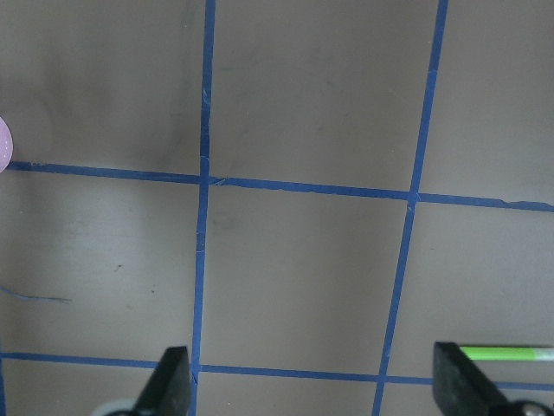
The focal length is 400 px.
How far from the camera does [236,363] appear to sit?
0.51 meters

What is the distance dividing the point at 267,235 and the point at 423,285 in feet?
0.66

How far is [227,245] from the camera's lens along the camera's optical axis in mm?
472

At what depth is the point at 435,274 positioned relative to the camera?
485 mm

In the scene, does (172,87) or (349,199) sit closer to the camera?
(172,87)

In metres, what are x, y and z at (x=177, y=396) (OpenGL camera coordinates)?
(-0.032, -0.060, -0.129)

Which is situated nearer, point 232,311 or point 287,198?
point 287,198

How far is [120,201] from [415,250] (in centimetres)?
34.7

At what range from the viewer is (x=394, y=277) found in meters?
0.48

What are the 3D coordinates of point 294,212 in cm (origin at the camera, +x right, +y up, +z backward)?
(1.8, -0.5, -46.4)

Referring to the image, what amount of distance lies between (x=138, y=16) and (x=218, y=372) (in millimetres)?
422

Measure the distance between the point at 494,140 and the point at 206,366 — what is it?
0.43 metres

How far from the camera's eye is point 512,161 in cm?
45.3

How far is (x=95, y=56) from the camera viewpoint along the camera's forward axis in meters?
0.42

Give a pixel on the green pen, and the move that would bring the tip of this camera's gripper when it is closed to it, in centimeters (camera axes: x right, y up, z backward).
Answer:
(507,353), offset (27.9, -12.7, -35.0)

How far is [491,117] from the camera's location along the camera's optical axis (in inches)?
17.38

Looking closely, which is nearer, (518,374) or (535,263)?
(535,263)

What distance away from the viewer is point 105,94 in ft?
1.41
